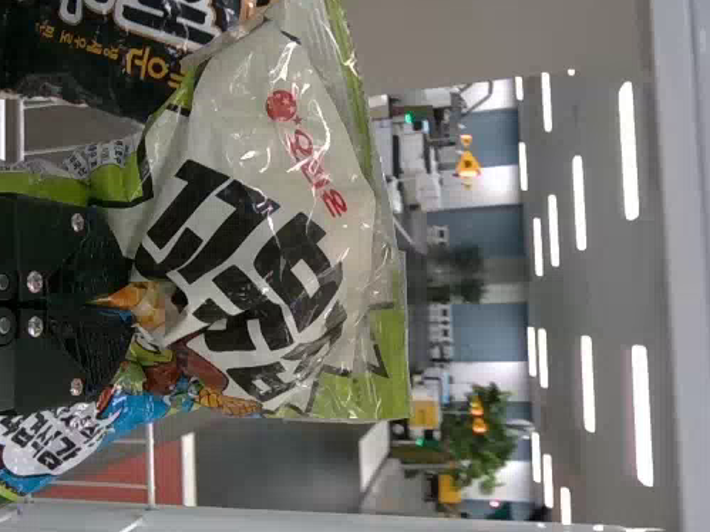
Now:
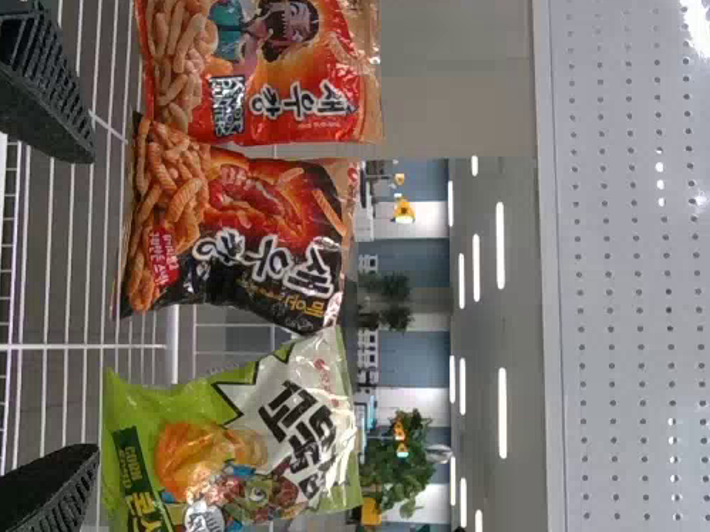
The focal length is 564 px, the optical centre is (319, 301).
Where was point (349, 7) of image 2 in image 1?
out of view
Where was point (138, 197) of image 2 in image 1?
out of view
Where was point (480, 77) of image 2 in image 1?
out of view
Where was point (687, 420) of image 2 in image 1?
out of view
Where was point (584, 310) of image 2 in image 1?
out of view
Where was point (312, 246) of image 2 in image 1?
out of view
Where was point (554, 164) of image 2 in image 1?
out of view
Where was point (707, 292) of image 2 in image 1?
out of view
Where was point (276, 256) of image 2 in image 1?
out of view
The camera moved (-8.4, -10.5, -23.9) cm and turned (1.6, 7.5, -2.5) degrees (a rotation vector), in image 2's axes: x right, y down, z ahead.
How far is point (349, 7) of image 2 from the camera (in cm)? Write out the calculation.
Match in image 1: out of view, so can't triangulate
Depth ≈ 47.4 cm
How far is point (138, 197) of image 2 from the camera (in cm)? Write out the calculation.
Match in image 1: out of view, so can't triangulate
Depth ≈ 44.1 cm
